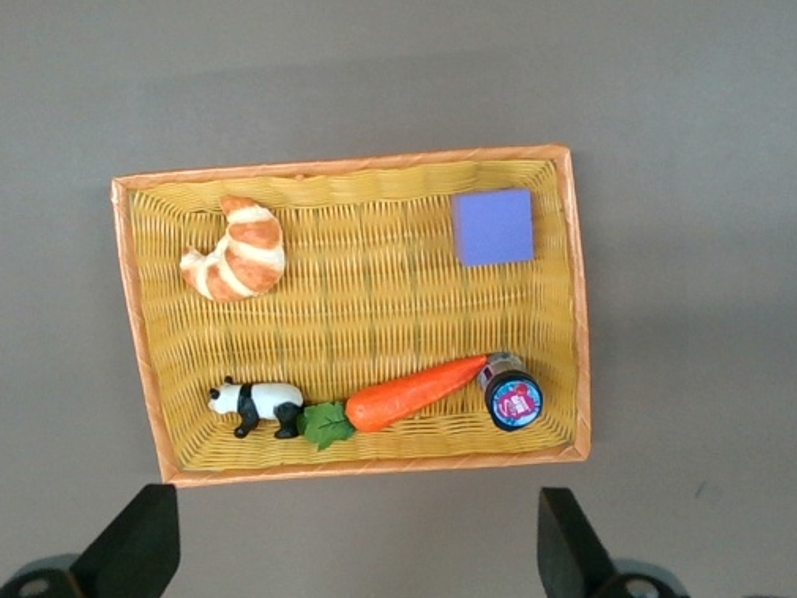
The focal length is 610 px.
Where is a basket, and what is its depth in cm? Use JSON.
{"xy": [376, 302], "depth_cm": 59.6}
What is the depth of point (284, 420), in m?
0.579
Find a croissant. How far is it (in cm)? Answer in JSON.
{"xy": [245, 262], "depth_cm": 54.2}
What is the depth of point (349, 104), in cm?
57.3
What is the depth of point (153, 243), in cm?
55.9
